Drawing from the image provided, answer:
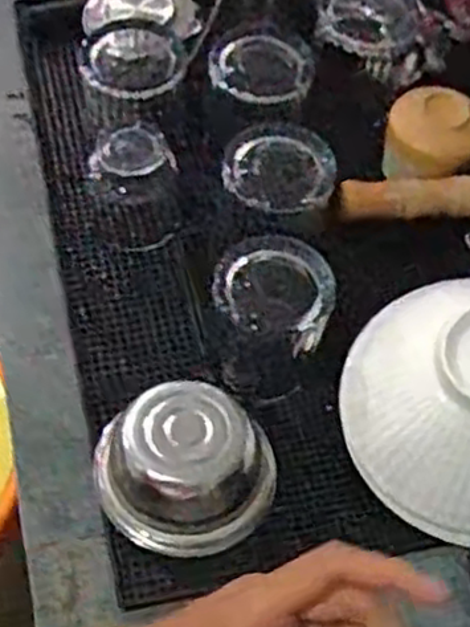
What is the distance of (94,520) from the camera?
0.588 m

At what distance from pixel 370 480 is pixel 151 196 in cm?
26.8

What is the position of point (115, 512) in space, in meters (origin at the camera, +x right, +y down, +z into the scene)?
(-0.082, 0.136, 0.579)

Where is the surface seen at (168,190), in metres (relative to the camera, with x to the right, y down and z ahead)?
(-0.050, -0.090, 0.672)

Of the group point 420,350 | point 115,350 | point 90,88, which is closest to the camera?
point 420,350

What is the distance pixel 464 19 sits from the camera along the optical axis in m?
0.893

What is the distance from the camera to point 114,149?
0.686 meters

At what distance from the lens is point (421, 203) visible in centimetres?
73.2

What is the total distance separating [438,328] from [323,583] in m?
0.306

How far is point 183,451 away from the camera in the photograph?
55.7 cm

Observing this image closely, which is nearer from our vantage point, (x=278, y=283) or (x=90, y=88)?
(x=278, y=283)

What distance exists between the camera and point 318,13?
0.784 metres

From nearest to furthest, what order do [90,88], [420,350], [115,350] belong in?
[420,350] → [115,350] → [90,88]

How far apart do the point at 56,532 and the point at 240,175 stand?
294 millimetres

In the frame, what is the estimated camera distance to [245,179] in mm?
663

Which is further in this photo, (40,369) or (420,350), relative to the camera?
(40,369)

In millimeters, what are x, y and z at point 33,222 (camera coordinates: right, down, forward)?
(-169, -75, 742)

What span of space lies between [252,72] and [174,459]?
343 millimetres

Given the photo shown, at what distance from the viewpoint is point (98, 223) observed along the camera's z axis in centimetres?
70.5

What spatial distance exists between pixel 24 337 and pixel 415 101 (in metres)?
0.378

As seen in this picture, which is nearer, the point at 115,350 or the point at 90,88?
the point at 115,350

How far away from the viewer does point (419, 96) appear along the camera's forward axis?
773mm

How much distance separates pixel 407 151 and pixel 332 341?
0.646 feet
